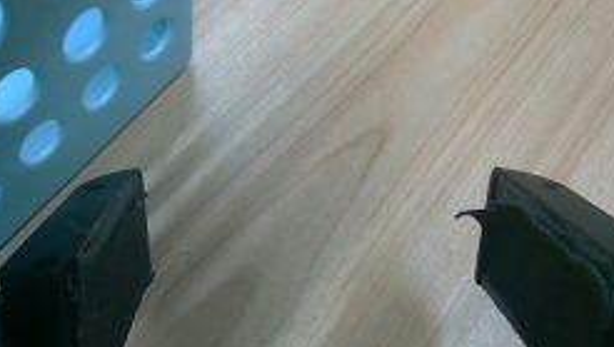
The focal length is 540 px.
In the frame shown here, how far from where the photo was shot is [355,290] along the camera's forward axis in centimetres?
11.5

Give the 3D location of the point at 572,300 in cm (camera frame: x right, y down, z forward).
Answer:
(3.8, 1.8, 7.8)

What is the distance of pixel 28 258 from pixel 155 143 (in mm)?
57

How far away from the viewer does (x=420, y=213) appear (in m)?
0.125

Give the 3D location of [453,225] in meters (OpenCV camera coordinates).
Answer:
(0.033, 0.012, 0.125)

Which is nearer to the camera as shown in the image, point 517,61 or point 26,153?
point 26,153

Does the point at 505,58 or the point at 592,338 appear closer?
the point at 592,338

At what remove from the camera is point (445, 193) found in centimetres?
12.8

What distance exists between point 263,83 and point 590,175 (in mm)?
83

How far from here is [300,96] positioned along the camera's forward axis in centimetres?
13.3

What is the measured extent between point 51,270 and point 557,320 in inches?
2.83

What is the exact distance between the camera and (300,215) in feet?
0.394

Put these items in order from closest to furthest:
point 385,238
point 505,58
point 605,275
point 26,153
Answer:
point 605,275 → point 26,153 → point 385,238 → point 505,58

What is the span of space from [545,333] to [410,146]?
58 millimetres

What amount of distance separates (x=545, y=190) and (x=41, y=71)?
85mm

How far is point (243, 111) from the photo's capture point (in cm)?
12.9

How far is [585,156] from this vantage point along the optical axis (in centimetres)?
13.9

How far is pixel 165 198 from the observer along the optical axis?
0.383 ft

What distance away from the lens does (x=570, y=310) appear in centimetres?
7.8

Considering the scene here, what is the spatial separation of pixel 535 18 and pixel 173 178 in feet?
0.355

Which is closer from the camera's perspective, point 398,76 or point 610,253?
point 610,253

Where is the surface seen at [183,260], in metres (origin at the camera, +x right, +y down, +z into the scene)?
(-0.026, 0.018, 0.112)

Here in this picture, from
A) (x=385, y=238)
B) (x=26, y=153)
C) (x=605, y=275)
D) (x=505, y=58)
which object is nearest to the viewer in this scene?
(x=605, y=275)
